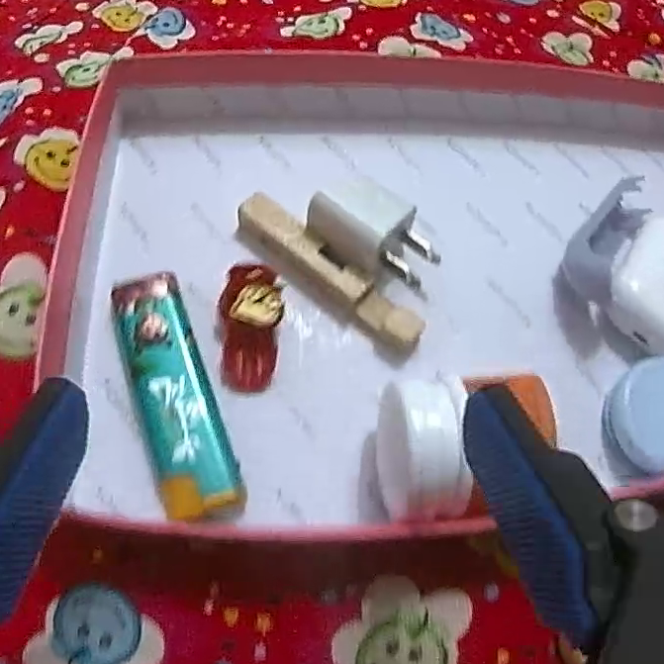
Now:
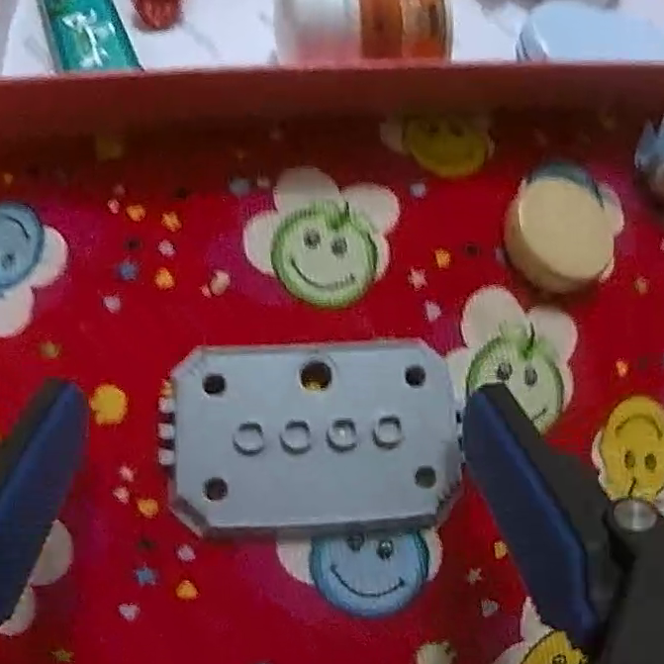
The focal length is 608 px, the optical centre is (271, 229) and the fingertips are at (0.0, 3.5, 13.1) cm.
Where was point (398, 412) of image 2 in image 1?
out of view
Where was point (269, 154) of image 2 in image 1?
[358, 562]
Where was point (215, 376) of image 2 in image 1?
out of view
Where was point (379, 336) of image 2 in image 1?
out of view
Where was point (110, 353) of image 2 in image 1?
out of view
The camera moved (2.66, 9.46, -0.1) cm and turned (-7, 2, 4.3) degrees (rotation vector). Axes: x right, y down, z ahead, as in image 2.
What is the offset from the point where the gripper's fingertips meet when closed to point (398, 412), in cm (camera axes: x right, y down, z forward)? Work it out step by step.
Same point in image 1: out of view, so can't triangulate
Depth ≈ 12.8 cm
Right of the camera ≈ 2.8 cm
Down from the camera ≈ 4.0 cm
Offset = (right, down, depth) - fingertips = (2.8, 4.0, 12.8) - (0.0, 3.5, 13.1) = (2.8, 0.5, -0.3) cm
If I closed now, would that point be between the fingertips? maybe
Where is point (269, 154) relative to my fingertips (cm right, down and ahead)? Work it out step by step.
Same point in image 1: (358, 562)
Lens distortion: too large to triangulate
Depth ≈ 16.8 cm
Right of the camera = (x - centre x) · depth / focal length = (269 - 271) · 16.8 / 608 = -0.1 cm
Down from the camera = (y - centre y) · depth / focal length = (154 - 229) · 16.8 / 608 = -2.1 cm
Offset = (right, down, depth) - fingertips = (-0.1, -2.1, 16.8) - (0.0, 3.5, 13.1) = (-0.1, -5.6, 3.7) cm
If I closed now, would that point be between the fingertips? no
